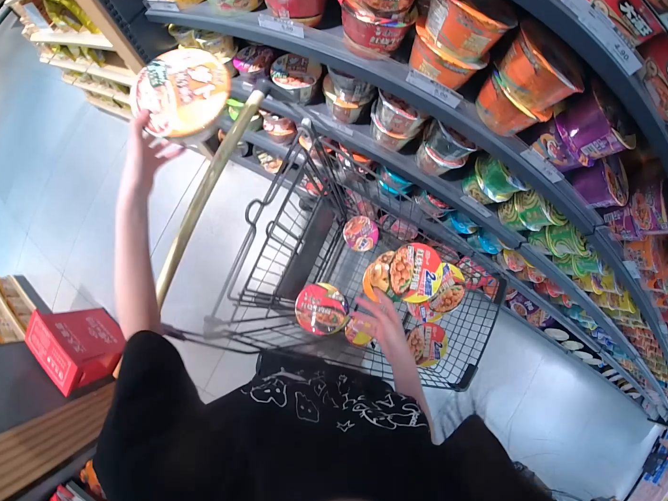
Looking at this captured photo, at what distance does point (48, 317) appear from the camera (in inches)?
31.86

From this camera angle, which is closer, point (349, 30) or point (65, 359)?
point (349, 30)

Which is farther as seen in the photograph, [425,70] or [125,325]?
[425,70]

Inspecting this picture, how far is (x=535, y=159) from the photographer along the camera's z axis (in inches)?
16.74

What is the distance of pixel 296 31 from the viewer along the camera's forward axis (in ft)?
1.405

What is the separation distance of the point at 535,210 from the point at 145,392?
0.841 meters

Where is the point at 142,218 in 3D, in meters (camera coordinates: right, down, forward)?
(-0.247, -0.041, 0.319)

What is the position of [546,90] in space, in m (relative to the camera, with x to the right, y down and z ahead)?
(0.318, -0.227, 0.291)

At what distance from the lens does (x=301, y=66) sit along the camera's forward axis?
636mm

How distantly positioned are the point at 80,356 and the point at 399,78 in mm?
1432

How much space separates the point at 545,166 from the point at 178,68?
2.031ft

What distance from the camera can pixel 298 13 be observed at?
39.3 cm

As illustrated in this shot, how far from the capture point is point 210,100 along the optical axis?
0.308 metres

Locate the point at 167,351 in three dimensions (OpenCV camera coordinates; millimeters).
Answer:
(-213, 133, 318)

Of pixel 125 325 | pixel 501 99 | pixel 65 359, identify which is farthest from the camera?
pixel 65 359

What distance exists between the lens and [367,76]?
1.692 feet

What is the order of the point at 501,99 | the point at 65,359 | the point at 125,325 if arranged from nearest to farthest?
1. the point at 125,325
2. the point at 501,99
3. the point at 65,359

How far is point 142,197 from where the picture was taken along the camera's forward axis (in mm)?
313

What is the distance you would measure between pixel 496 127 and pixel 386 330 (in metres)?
0.415

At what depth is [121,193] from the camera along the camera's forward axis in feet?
0.949

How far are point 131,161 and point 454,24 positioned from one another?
1.507ft

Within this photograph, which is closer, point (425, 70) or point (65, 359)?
point (425, 70)

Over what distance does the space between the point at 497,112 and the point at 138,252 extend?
1.926 ft
